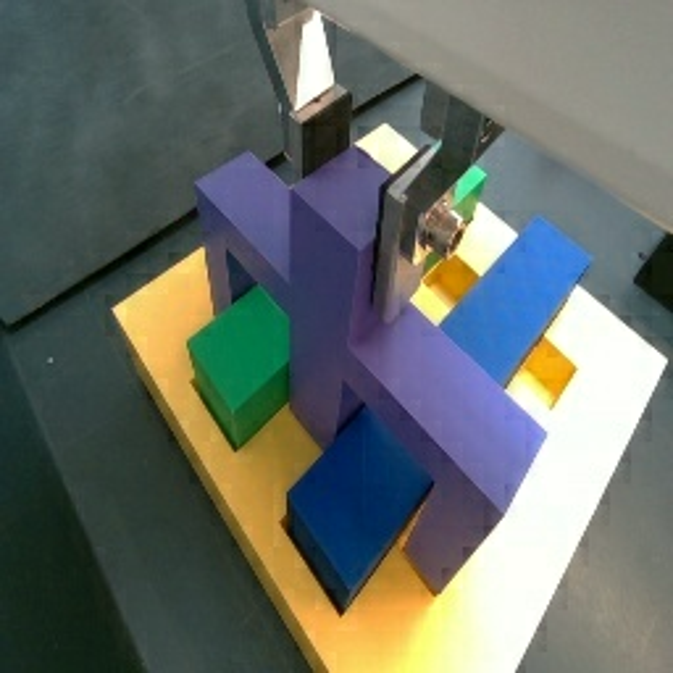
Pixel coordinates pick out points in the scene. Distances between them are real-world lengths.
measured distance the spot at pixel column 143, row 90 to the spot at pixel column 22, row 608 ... 26.8 centimeters
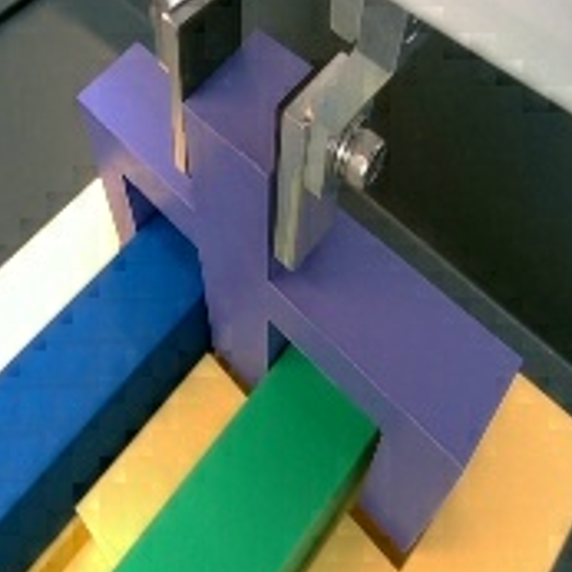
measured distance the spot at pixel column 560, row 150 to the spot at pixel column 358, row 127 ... 17.1 centimeters
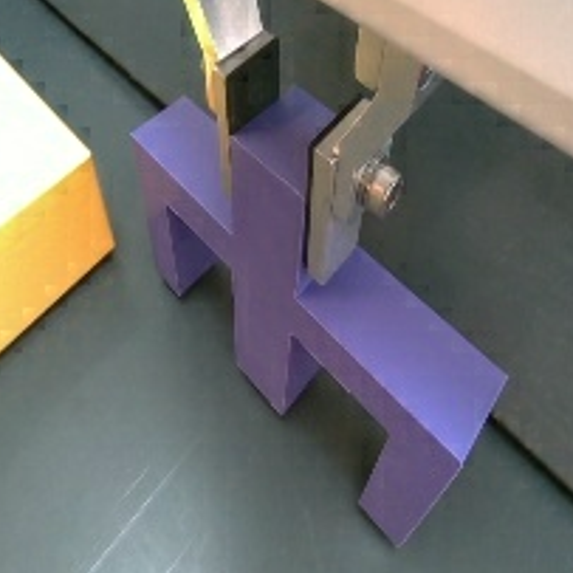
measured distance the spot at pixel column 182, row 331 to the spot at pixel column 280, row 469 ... 7.4 centimeters
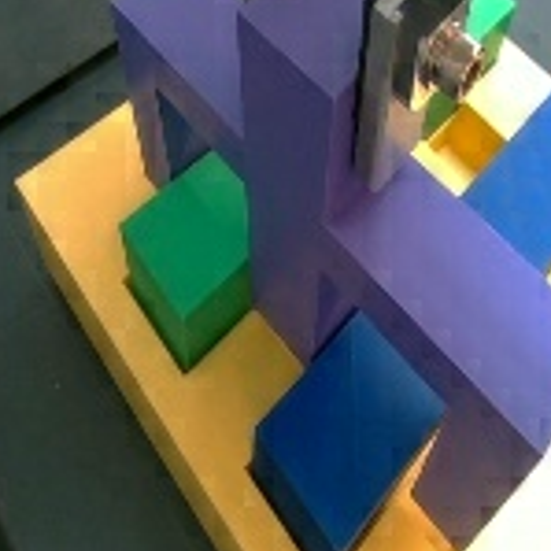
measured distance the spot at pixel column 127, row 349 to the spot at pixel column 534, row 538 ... 15.0 centimeters
